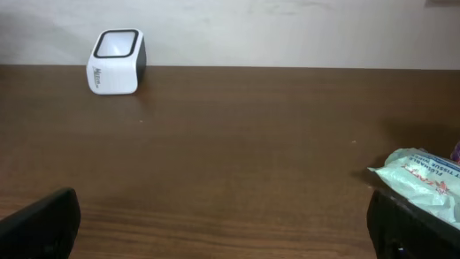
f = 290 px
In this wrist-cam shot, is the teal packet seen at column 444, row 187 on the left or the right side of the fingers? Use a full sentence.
For alignment with the teal packet seen at column 444, row 187, the direction of travel is right.
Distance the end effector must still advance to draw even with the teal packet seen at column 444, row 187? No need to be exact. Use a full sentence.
Only counting the approach direction, the teal packet seen at column 444, row 187 is forward of the fingertip plane by 0.15 m.
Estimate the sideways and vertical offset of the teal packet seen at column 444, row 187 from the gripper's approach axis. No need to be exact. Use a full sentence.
To line the gripper up with the teal packet seen at column 444, row 187 in its own frame, it should move 0.22 m to the right and 0.13 m down.
